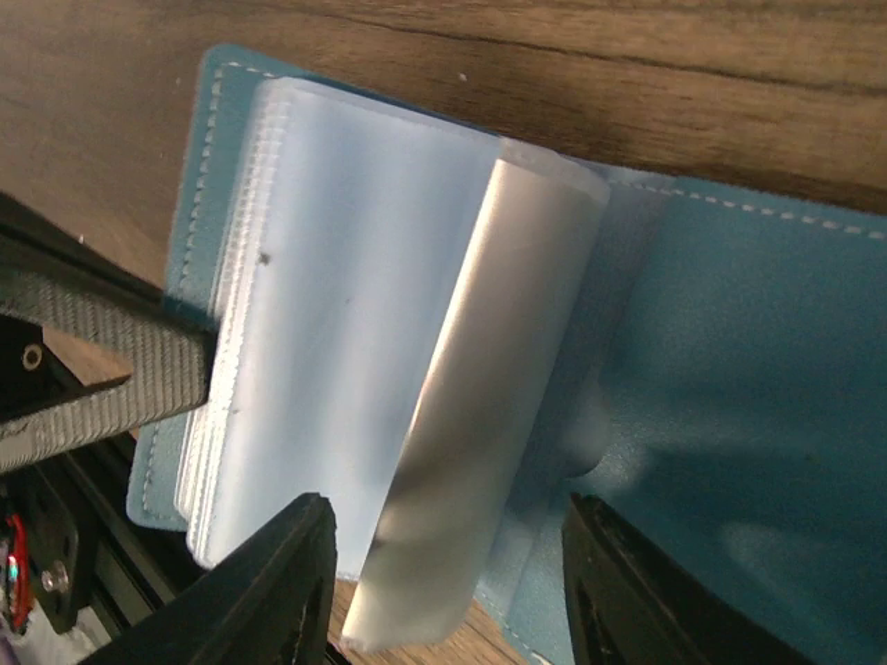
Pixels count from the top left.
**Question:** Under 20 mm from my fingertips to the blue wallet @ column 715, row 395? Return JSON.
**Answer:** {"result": false}

